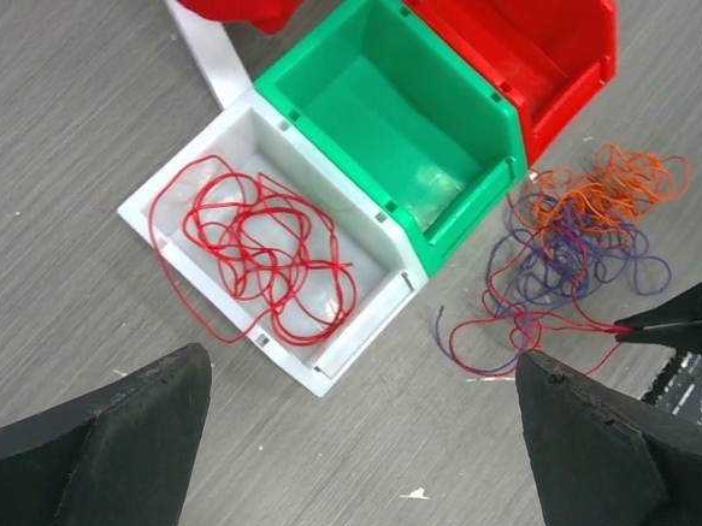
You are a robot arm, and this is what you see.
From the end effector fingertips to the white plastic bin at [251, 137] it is 275 millimeters.
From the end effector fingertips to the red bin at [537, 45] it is 417 millimeters.
